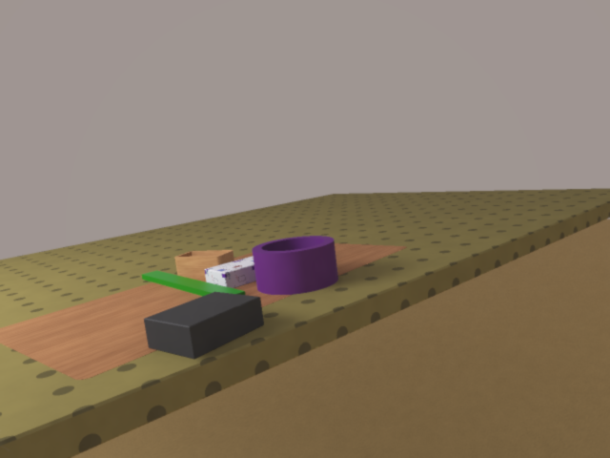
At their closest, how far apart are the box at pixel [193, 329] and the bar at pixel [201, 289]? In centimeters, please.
5.0
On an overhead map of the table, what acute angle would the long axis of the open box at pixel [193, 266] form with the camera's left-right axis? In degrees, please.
24
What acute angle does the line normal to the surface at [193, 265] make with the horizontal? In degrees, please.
0
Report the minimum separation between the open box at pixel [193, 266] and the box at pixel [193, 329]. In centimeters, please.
17.6
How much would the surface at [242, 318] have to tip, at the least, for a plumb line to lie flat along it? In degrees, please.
0
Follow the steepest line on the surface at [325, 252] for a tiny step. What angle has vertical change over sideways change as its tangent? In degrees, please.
90
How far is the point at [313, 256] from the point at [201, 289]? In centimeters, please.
14.5
